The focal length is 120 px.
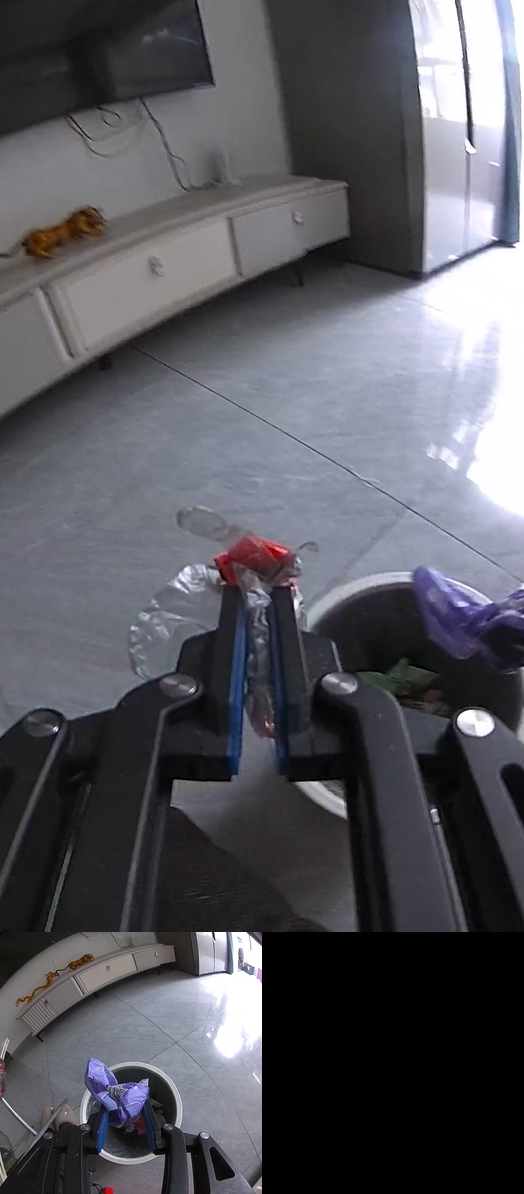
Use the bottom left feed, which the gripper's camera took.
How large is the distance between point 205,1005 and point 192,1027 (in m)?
0.306

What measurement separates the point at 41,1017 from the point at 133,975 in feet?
3.843

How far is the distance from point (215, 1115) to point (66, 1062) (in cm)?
90.9

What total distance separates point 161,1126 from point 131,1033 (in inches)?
27.58

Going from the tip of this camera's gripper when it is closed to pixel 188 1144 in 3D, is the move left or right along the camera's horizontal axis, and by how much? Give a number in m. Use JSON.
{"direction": "right", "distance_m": 0.042}

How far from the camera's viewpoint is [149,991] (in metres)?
0.982

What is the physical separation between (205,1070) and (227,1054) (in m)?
0.193

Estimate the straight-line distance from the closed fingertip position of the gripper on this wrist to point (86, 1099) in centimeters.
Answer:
21.4

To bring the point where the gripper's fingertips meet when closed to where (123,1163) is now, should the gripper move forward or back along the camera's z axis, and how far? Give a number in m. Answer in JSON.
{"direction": "forward", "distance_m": 0.069}

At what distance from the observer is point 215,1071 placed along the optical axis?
1.667ft

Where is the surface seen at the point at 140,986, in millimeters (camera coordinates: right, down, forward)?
(101, -776, 1074)

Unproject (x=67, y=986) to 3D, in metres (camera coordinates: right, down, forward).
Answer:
(-0.530, -0.679, 0.814)

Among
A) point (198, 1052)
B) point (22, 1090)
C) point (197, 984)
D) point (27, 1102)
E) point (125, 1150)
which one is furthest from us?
point (197, 984)

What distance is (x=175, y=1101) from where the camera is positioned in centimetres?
25.0

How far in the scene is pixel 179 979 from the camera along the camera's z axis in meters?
1.032

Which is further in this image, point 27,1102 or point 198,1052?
point 27,1102

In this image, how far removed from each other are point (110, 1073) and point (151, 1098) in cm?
28.7

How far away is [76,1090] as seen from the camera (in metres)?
0.628

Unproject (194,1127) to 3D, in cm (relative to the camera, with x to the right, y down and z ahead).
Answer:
(26.5, 25.9, 41.4)

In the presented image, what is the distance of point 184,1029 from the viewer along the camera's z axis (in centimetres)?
67.6

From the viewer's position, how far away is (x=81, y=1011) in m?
1.084

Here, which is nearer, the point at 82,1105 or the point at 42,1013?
the point at 82,1105

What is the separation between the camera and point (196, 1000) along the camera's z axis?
800 millimetres

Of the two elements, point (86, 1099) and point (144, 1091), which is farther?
point (86, 1099)

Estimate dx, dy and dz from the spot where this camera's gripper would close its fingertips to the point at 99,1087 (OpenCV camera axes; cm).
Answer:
(-3.2, -1.8, 1.3)

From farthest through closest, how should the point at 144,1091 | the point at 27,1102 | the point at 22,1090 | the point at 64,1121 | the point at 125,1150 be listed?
1. the point at 22,1090
2. the point at 27,1102
3. the point at 64,1121
4. the point at 125,1150
5. the point at 144,1091

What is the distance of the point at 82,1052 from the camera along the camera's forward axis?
767 millimetres
